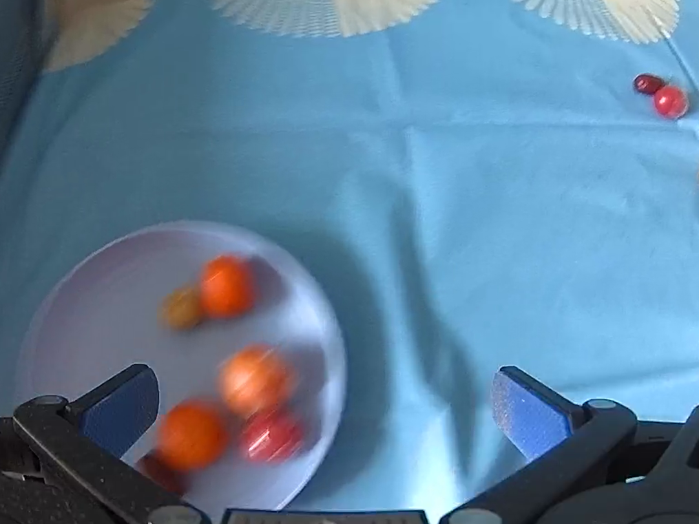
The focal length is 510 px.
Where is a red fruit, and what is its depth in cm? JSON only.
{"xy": [272, 434], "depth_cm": 25.7}
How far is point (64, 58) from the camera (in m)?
0.434
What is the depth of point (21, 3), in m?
0.393
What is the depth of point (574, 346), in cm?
29.8
